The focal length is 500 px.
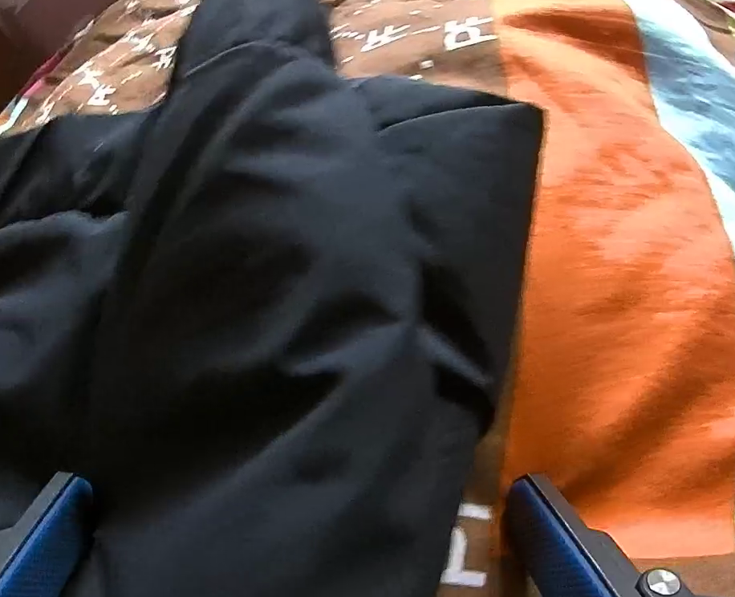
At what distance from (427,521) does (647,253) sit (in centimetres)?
8.8

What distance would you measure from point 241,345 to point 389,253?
31mm

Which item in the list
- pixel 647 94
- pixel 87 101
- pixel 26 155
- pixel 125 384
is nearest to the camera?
pixel 125 384

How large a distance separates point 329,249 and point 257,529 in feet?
0.162

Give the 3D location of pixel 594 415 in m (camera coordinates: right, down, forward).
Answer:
(0.051, 0.025, 0.099)

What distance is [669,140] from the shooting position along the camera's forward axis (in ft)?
0.454

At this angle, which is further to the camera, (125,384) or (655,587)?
(125,384)

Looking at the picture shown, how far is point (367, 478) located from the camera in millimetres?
75

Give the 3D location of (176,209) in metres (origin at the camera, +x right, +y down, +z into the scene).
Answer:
(-0.040, -0.019, 0.098)

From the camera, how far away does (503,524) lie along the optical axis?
0.302ft

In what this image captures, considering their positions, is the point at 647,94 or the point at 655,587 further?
the point at 647,94

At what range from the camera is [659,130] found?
14.2 cm

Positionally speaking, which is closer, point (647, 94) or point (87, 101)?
point (647, 94)

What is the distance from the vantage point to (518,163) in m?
0.103

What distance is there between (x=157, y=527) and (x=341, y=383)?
45mm

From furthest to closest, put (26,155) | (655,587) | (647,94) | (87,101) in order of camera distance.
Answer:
(87,101) → (647,94) → (26,155) → (655,587)

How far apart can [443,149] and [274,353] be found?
56mm

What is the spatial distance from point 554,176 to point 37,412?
0.503ft

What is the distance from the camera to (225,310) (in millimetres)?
88

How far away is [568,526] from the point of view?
0.077 metres

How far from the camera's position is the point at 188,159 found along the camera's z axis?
102 mm

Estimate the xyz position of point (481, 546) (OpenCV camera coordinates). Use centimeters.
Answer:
(2.4, 4.9, 8.8)

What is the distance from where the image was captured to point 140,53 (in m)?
0.431
